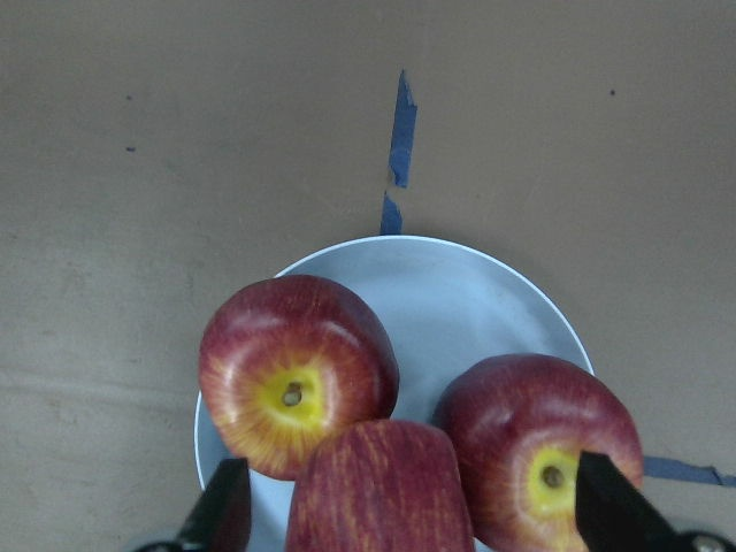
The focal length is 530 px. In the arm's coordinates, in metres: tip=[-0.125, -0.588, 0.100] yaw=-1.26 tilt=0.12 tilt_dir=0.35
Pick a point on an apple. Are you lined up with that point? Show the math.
Apple: at (297, 361)
Spot straight below the gripper: (410, 469)
Error right in the image ~ -0.037 m
Error up in the image ~ 0.030 m
Image right, in the arm's axes = (cos(yaw), sin(yaw)) = (cos(-1.26), sin(-1.26)) = (0.306, -0.952)
Image up, in the arm's axes = (-sin(yaw), cos(yaw)) = (0.952, 0.306)
Move = error right * image right + error up * image up = -0.037 * (0.306, -0.952) + 0.030 * (0.952, 0.306) = (0.017, 0.044) m
Target = tip + move = (-0.125, -0.588) + (0.017, 0.044) = (-0.108, -0.544) m
Length of the move = sqrt(0.017**2 + 0.044**2) = 0.047 m
Lined up (within 0.02 m)? 0.047 >= 0.02, so no
